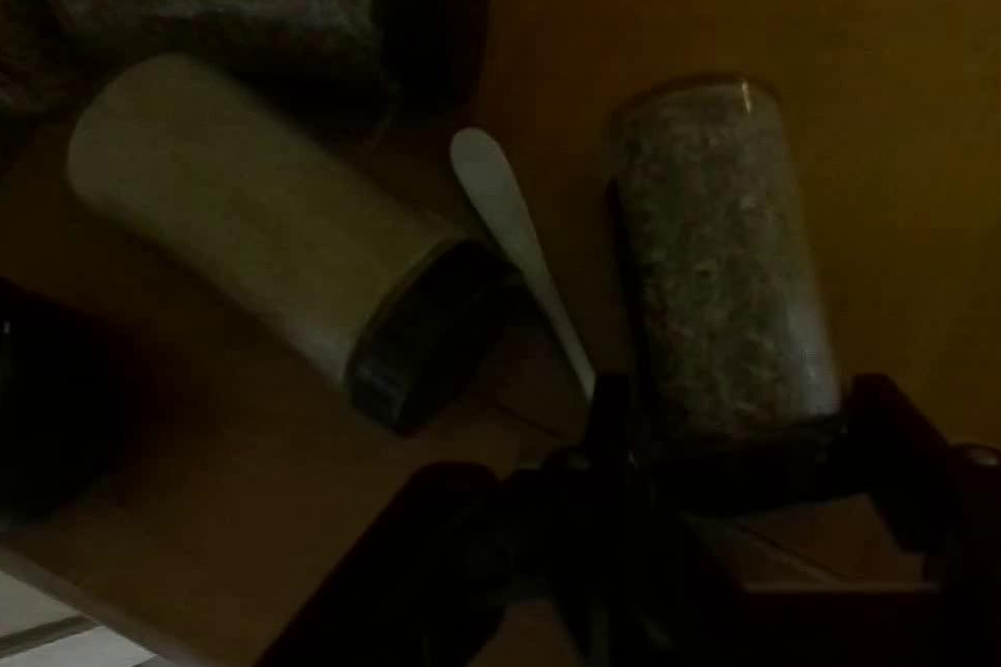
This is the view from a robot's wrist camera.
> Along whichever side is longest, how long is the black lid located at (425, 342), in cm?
I make the black lid located at (425, 342) about 4.1 centimeters.
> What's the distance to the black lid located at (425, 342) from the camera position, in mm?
146 millimeters, roughly.
